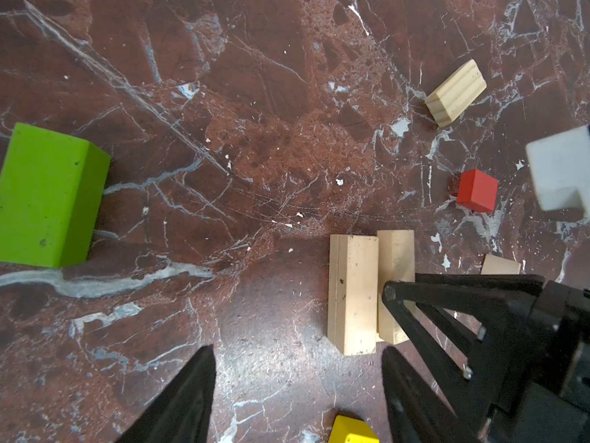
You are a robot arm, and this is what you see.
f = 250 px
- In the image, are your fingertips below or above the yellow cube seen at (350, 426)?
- In the image, the fingertips are above the yellow cube seen at (350, 426).
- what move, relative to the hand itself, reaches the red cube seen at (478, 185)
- Move 17 cm to the right, 1 cm up and 15 cm forward.
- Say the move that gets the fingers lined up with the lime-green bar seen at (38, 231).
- 13 cm to the left and 3 cm up.
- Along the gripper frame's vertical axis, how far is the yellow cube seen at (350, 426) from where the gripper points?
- That's 12 cm down, gripper frame.
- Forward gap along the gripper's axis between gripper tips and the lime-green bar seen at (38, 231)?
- 4 cm from the fingertips.
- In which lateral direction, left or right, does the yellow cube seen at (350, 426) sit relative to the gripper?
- My answer: right.
